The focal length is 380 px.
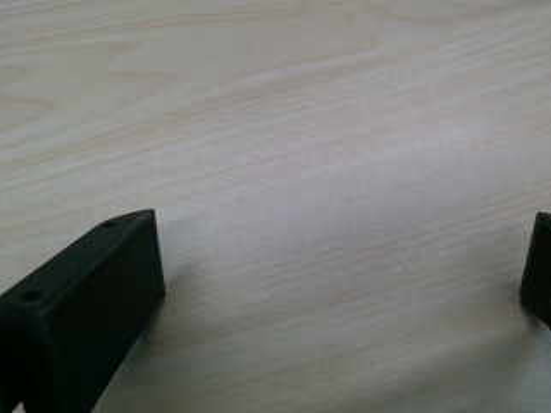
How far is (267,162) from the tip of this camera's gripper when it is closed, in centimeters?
3.1

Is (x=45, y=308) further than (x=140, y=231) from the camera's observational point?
No

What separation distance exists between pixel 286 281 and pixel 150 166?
0.057 m

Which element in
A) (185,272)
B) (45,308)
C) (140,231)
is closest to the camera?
(45,308)

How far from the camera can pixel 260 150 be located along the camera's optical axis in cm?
11.9

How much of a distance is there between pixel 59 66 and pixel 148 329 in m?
0.105

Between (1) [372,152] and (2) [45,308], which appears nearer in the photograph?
(2) [45,308]

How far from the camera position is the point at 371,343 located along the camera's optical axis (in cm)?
9.3

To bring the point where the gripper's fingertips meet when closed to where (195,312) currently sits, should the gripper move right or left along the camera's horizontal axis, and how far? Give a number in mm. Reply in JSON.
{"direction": "left", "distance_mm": 40}

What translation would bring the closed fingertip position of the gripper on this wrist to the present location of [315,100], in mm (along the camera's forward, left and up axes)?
(14, 6, 44)

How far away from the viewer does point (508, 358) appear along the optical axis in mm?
88

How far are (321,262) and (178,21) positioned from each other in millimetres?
112

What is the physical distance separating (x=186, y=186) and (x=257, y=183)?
21mm

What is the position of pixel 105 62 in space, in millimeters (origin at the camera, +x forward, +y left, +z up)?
(142, 62, 53)

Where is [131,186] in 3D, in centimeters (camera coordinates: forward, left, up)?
(11.8, 4.3, 0.6)

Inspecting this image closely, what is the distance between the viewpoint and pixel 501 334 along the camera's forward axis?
0.297 feet

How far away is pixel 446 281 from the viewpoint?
97mm

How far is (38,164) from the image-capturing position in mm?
124

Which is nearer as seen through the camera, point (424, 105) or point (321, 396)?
point (321, 396)

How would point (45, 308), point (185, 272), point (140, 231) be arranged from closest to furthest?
point (45, 308), point (140, 231), point (185, 272)

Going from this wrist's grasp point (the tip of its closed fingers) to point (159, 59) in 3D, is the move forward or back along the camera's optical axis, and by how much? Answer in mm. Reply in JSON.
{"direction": "forward", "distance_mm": 29}

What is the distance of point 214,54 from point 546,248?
0.122 meters

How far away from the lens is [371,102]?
12.4 centimetres

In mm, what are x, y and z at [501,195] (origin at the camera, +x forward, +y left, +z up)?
(106, -67, 3)

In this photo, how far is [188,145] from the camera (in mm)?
122

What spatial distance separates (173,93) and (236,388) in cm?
9.6

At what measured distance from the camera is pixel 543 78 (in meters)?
0.123
